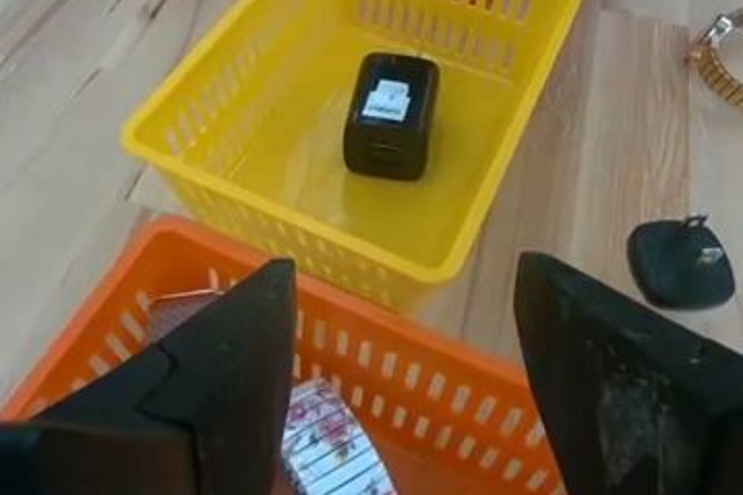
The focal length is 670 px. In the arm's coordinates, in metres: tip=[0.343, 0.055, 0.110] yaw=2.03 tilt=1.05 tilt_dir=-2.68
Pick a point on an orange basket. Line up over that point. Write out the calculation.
Orange basket: at (369, 361)
Where the gripper would land: (388, 487)
Error right in the picture ≈ -0.005 m
Error up in the picture ≈ 0.023 m
Picture right, in the arm's axes = (cos(yaw), sin(yaw)) = (cos(2.03), sin(2.03)) = (-0.443, 0.896)
Picture up, in the arm's axes = (-sin(yaw), cos(yaw)) = (-0.896, -0.443)
Move = error right × picture right + error up × picture up = -0.005 × (-0.443, 0.896) + 0.023 × (-0.896, -0.443) = (-0.018, -0.015) m
Target = tip + move = (0.343, 0.055) + (-0.018, -0.015) = (0.325, 0.040) m
Distance to move = √((-0.018)² + (-0.015)²) = 0.023 m
Lined up to begin with (within 0.02 m)? 0.023 ≥ 0.02, so no
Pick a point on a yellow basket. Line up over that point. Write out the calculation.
Yellow basket: at (226, 102)
Where the gripper would land: (388, 487)
Error right in the picture ≈ -0.057 m
Error up in the picture ≈ 0.128 m
Picture right, in the arm's axes = (cos(yaw), sin(yaw)) = (cos(2.03), sin(2.03)) = (-0.443, 0.896)
Picture up, in the arm's axes = (-sin(yaw), cos(yaw)) = (-0.896, -0.443)
Move = error right × picture right + error up × picture up = -0.057 × (-0.443, 0.896) + 0.128 × (-0.896, -0.443) = (-0.089, -0.108) m
Target = tip + move = (0.343, 0.055) + (-0.089, -0.108) = (0.254, -0.053) m
Distance to move = √((-0.089)² + (-0.108)²) = 0.140 m
Lined up to begin with (within 0.02 m)? 0.140 ≥ 0.02, so no
